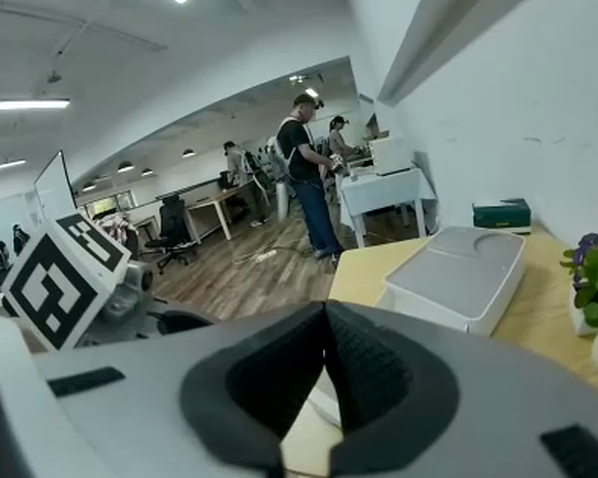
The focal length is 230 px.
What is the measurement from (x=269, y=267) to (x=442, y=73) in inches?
86.70

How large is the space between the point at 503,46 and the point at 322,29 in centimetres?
255.4

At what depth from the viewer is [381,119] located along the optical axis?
90.50 inches

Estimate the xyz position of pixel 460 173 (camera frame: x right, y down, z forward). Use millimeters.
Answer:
(795, -297, 931)

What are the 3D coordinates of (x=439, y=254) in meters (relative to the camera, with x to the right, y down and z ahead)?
(0.283, 0.040, 0.421)

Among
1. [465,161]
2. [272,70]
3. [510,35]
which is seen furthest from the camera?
[272,70]

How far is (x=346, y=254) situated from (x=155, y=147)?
222.91 inches

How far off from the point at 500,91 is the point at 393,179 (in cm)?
103.7

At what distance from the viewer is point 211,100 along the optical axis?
265.3 centimetres

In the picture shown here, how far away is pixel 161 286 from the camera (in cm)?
272.4

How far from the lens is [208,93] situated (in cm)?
261.8

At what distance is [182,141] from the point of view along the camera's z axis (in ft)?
15.049

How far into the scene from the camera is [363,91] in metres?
2.189

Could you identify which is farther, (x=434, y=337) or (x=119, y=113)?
(x=119, y=113)

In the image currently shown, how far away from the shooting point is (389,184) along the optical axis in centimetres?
148.1

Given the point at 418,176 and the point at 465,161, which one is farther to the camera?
the point at 418,176

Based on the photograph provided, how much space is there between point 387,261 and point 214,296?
196.4cm

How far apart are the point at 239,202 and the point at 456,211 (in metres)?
4.242

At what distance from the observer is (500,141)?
0.527 meters

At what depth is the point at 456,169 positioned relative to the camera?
96.4cm

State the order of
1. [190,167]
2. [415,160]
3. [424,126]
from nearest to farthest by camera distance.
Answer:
[424,126] < [415,160] < [190,167]

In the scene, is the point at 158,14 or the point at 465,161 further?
the point at 158,14

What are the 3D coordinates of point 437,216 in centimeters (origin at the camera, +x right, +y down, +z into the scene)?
(103.0, -14.0, 152.0)
